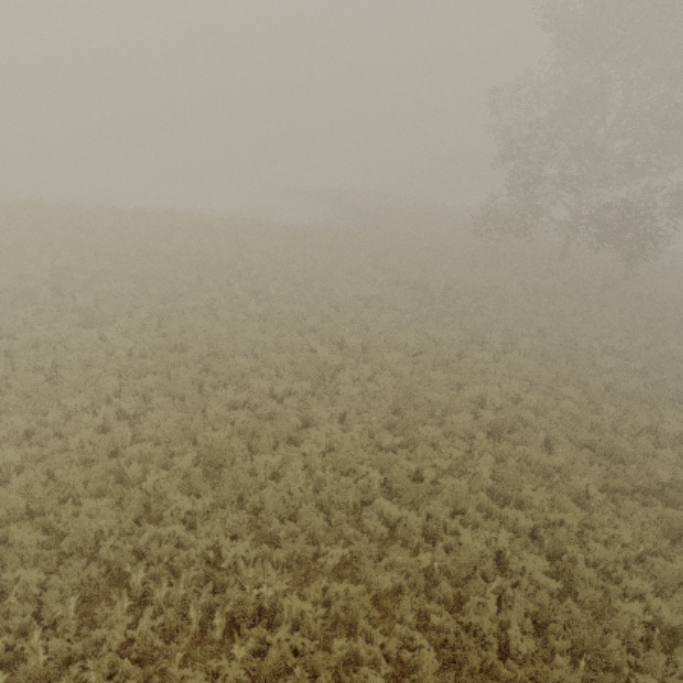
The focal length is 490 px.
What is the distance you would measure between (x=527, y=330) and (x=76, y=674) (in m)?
18.8

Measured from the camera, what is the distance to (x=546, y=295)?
2651 cm

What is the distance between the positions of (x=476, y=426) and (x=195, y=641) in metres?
8.89

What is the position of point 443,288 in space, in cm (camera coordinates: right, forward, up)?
(489, 2391, 252)

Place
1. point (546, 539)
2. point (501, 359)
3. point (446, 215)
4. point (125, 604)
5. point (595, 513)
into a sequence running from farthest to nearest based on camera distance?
point (446, 215)
point (501, 359)
point (595, 513)
point (546, 539)
point (125, 604)

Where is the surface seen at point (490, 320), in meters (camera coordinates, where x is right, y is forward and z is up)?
(6.29, 20.96, 0.85)

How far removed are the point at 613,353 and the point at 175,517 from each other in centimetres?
1856

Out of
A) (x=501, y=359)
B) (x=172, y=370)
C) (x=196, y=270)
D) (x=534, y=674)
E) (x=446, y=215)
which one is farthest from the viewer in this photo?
(x=446, y=215)

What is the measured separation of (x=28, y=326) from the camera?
14489 mm

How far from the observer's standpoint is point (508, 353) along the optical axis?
18163 millimetres

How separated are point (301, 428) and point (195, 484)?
11.4 feet

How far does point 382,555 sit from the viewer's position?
30.1 ft

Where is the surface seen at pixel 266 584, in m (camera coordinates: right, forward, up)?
(-1.19, 7.49, -3.87)

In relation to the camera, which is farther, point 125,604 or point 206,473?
point 206,473

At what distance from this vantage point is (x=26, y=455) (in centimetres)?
956

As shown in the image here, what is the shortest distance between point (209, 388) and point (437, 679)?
8671mm

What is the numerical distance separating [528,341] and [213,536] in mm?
15020

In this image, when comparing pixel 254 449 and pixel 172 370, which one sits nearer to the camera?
pixel 254 449

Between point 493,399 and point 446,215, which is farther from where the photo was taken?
point 446,215

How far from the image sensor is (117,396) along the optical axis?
1246cm

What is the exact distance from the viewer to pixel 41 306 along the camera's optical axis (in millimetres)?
15703

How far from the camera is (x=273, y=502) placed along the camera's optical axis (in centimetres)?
929
